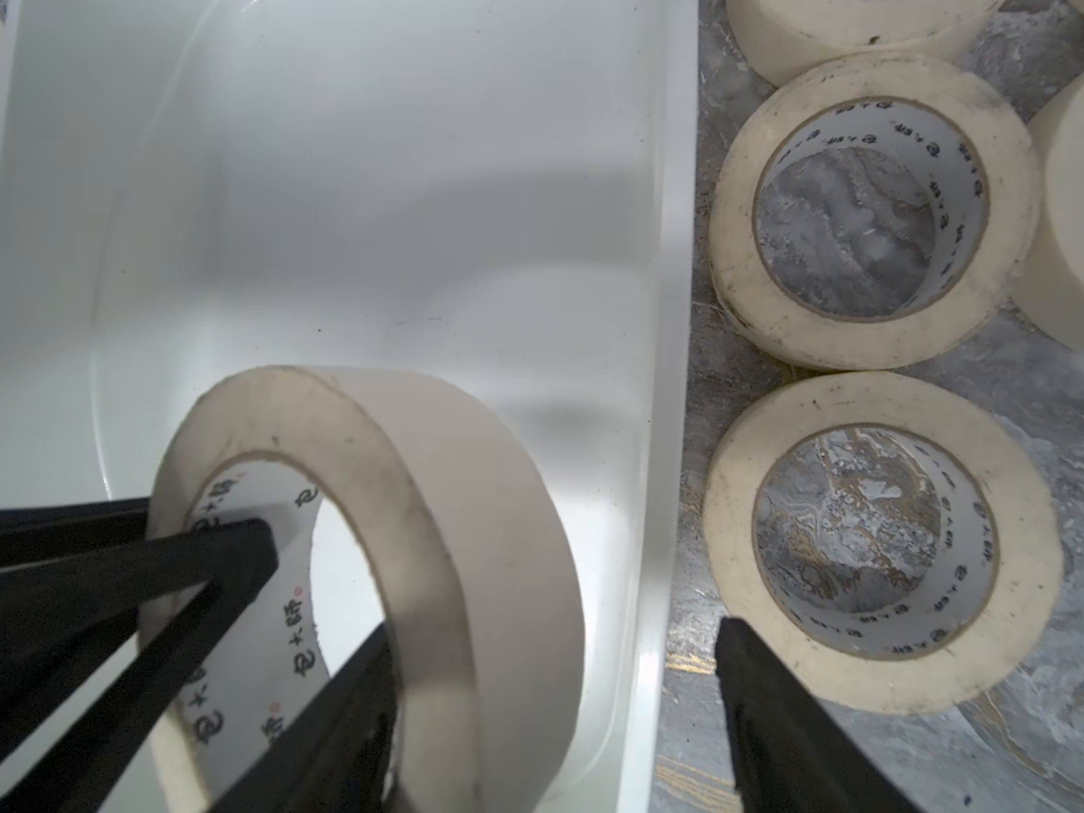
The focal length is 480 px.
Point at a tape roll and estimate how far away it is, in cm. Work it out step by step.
Location: (903, 105)
Endpoints: (874, 55), (874, 369)
Span in the image = 369 − 55 = 314 px
Physical span ≈ 11.4 cm
Depth = focal length × physical span ÷ span in the image = 480 × 11.4 ÷ 314 = 17.4 cm
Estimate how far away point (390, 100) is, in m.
0.277
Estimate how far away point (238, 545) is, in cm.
12.1
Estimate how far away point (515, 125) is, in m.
0.257
